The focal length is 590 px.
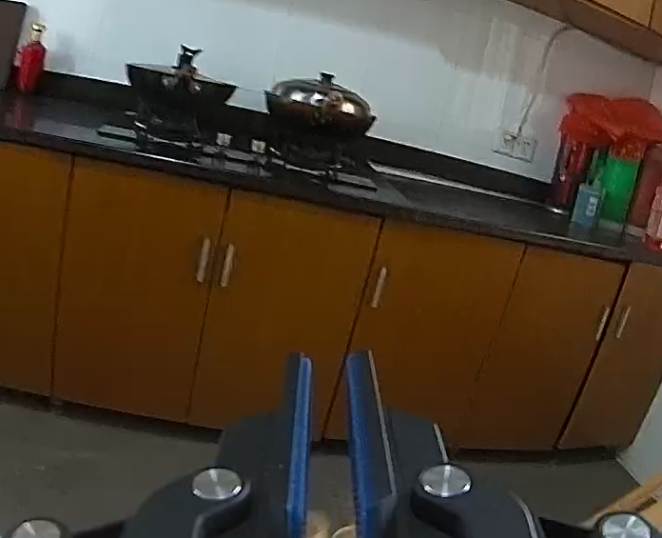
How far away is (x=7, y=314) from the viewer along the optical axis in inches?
51.90

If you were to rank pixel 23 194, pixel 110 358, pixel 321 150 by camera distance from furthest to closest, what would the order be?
pixel 321 150, pixel 110 358, pixel 23 194

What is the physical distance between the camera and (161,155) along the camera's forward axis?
1286 mm

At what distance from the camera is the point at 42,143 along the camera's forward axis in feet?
3.963

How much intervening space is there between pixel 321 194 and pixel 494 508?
1309 mm

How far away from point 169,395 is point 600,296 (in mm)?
1254

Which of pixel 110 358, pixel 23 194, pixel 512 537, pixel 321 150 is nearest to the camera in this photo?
pixel 512 537

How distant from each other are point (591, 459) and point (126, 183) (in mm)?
1768

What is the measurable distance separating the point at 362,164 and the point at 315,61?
1.215 feet

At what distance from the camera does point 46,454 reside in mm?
1294

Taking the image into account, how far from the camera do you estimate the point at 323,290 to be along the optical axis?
1.448 m

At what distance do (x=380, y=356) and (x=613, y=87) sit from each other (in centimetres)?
142.5

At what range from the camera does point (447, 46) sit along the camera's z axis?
1859 mm

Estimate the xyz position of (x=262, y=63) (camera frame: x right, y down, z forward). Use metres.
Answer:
(-0.220, -0.652, 1.772)

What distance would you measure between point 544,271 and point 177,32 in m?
1.321

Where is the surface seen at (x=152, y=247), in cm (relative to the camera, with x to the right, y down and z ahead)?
(-41.9, -4.8, 133.3)

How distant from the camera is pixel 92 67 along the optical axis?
1.671 metres

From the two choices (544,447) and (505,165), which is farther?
(505,165)

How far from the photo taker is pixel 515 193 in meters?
2.048

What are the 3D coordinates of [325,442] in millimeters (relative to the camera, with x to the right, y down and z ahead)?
(-14, 496, 1625)

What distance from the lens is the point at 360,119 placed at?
1.536m

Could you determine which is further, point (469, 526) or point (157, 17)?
point (157, 17)

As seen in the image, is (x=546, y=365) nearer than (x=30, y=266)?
No
